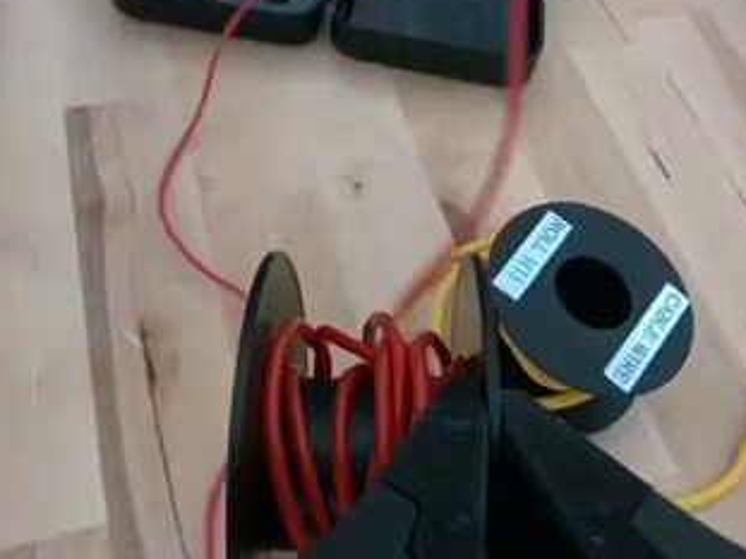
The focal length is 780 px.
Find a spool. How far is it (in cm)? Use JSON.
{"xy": [591, 301], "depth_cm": 24.3}
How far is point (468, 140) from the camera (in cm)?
32.0
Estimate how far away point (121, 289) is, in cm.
26.1
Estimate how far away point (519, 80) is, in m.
0.337
